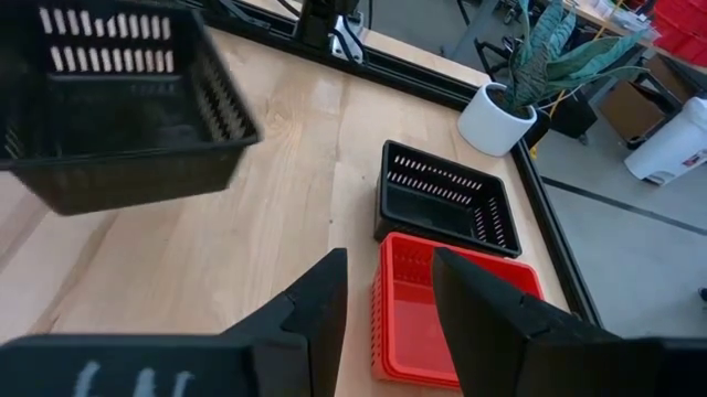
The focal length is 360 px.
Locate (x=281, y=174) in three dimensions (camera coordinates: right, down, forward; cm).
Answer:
(-7.9, -2.9, 39.1)

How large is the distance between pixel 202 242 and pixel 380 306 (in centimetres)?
16.3

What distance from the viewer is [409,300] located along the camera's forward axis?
1.117ft

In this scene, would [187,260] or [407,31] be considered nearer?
[187,260]

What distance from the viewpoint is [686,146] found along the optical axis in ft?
7.997

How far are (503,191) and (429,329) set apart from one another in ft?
0.604

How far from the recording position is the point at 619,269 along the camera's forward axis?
6.331 feet

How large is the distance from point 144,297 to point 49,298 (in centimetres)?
5.9

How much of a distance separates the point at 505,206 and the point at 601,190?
8.246ft

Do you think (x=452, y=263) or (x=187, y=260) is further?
(x=187, y=260)

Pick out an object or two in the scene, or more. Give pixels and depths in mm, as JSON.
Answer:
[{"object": "red basket", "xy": [415, 326], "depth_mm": 326}, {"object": "black basket", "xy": [443, 199], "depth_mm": 447}]

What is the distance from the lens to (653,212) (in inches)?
97.13

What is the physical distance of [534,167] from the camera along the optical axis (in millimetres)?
554

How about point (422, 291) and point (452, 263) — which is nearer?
point (452, 263)

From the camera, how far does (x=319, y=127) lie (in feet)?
1.526

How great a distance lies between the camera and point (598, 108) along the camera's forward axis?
10.632 feet

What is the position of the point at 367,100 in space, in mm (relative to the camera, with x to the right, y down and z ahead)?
(20, -152, 540)

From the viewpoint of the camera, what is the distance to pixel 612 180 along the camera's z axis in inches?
100.30
